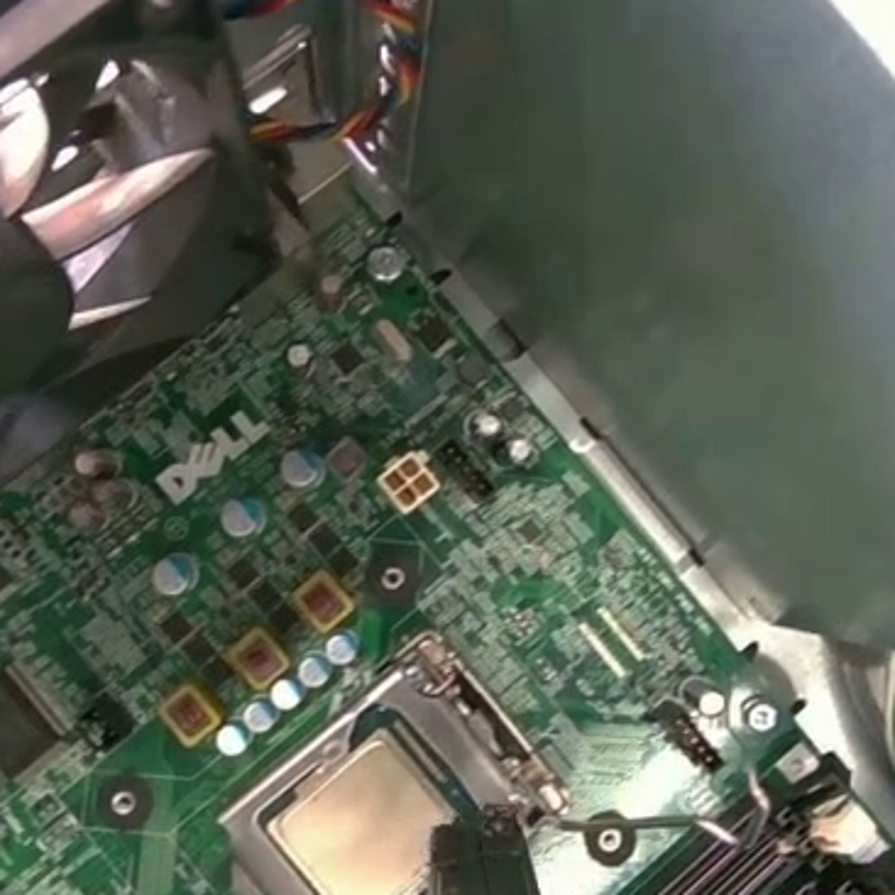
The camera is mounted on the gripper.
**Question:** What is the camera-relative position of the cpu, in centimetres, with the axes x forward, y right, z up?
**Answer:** (20.7, -1.4, -7.8)

